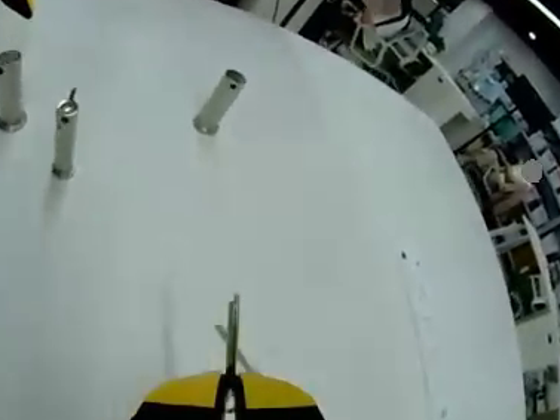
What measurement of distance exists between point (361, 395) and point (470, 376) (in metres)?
0.29

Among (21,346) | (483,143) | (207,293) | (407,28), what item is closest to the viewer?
(21,346)

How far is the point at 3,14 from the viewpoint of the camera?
20.9 cm

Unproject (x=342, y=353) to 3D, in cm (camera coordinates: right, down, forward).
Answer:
(5.8, 12.3, 25.2)

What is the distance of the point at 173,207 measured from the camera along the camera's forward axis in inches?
8.84

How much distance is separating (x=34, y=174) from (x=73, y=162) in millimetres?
31

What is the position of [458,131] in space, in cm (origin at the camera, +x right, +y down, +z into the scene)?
(214.7, -95.4, 324.3)

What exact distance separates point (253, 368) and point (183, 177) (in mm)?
157

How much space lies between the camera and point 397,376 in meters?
0.28

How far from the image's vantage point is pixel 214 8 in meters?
0.46

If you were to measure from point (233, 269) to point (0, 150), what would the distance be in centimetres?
20.1

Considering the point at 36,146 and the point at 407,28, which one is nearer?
the point at 36,146

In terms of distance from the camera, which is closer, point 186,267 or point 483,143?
point 186,267

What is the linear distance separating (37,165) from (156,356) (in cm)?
15.8

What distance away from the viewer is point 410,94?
3.06 meters

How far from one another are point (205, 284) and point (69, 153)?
0.13 meters

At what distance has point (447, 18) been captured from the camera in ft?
13.71

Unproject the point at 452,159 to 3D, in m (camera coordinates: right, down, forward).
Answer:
(0.522, -0.158, 0.839)

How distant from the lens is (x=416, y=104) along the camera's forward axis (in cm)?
303.8

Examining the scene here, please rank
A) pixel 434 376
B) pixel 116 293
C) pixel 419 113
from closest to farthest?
pixel 116 293 < pixel 434 376 < pixel 419 113

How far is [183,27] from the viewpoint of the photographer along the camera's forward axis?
0.37 metres

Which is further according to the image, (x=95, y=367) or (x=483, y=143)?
(x=483, y=143)

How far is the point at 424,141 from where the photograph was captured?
71.3 centimetres
